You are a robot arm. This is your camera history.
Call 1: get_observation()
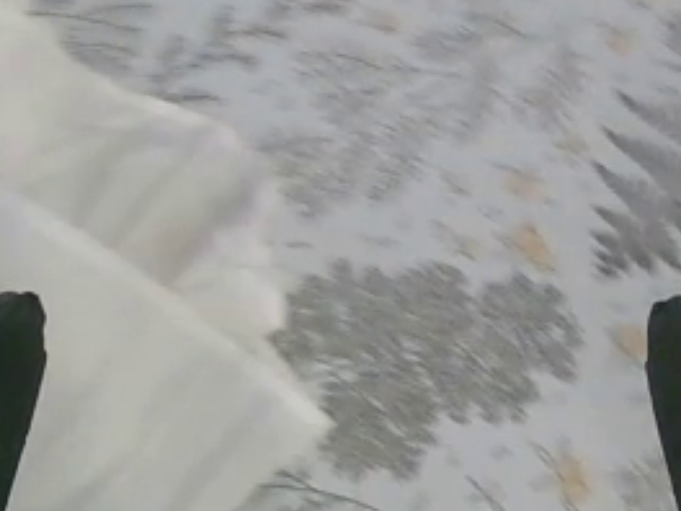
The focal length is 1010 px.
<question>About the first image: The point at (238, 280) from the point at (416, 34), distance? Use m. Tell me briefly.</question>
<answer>That's roughly 0.149 meters.</answer>
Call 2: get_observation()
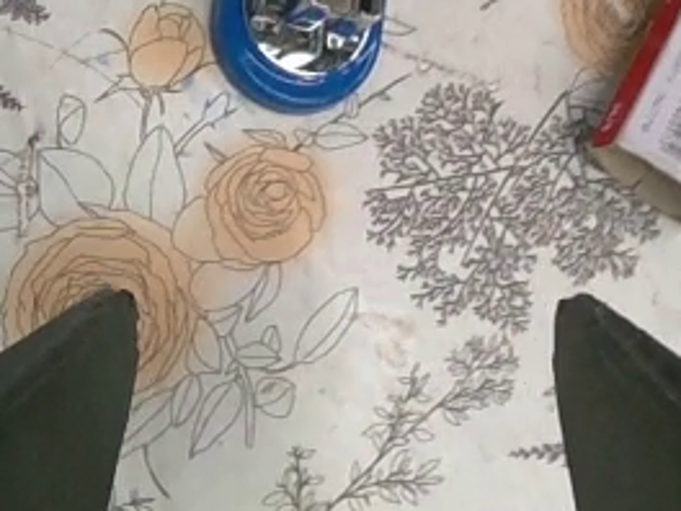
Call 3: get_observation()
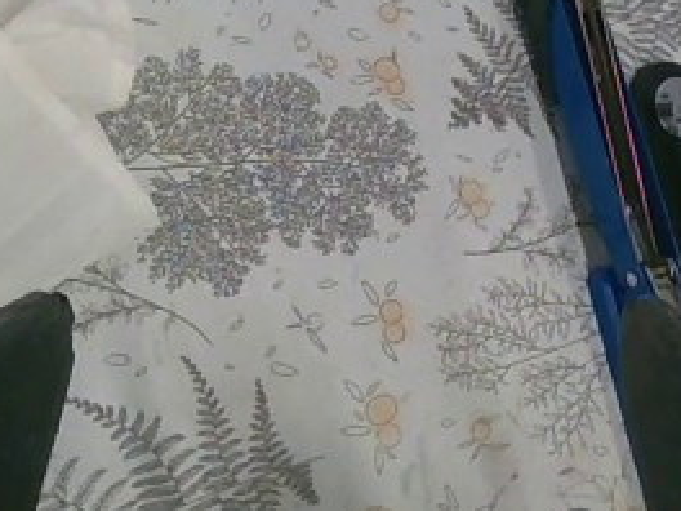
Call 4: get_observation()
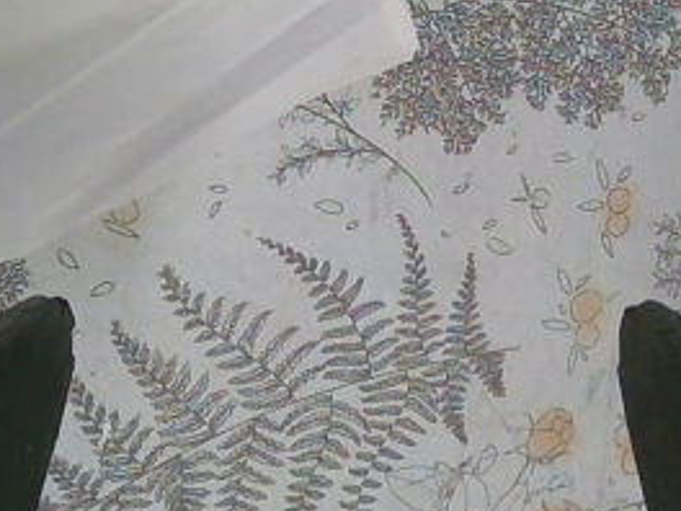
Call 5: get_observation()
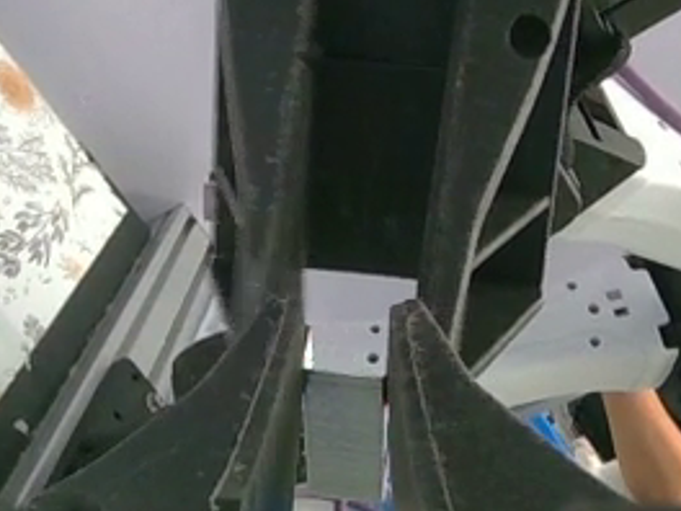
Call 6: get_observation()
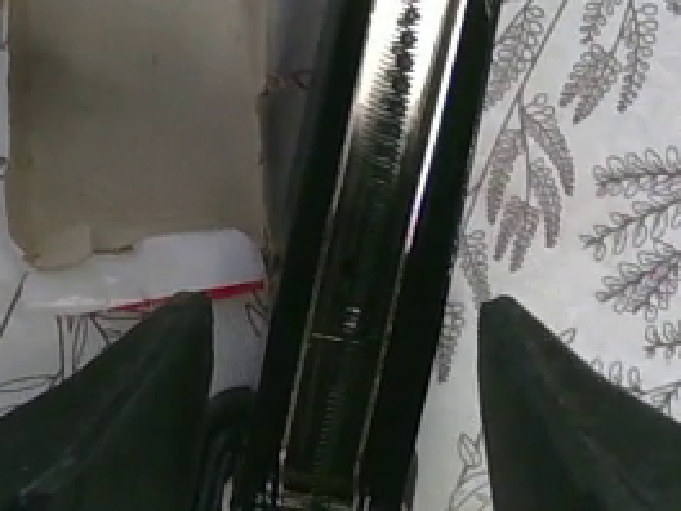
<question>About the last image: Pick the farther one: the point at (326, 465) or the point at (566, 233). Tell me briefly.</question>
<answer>The point at (566, 233), by depth.</answer>
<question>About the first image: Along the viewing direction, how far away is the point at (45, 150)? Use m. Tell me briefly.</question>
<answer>It's roughly 0.399 meters from the lens.</answer>
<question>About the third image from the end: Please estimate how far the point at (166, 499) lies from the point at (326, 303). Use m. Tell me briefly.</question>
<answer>Roughly 0.070 meters.</answer>
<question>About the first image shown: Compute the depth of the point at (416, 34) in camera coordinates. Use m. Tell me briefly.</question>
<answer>I'd estimate 0.450 meters.</answer>
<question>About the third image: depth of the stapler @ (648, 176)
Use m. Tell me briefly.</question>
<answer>About 0.410 meters from the camera.</answer>
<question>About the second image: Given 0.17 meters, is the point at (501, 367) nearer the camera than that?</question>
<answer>Nope.</answer>
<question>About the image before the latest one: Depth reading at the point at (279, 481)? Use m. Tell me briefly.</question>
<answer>Looks like 0.107 meters.</answer>
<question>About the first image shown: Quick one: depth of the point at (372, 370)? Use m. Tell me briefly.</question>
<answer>Somewhere near 0.407 meters.</answer>
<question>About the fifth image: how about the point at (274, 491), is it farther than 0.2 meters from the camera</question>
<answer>Nope.</answer>
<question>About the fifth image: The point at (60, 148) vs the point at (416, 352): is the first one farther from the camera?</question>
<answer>Yep.</answer>
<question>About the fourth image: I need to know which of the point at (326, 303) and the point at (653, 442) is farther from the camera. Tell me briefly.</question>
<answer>The farther one is the point at (326, 303).</answer>
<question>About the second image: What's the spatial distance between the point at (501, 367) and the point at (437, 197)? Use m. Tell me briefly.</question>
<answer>I get 0.043 meters.</answer>
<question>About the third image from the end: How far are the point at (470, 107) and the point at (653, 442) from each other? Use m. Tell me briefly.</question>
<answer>Roughly 0.183 meters.</answer>
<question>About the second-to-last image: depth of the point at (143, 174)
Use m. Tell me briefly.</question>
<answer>Roughly 0.836 meters.</answer>
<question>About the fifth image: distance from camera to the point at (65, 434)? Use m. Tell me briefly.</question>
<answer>Estimated at 0.574 meters.</answer>
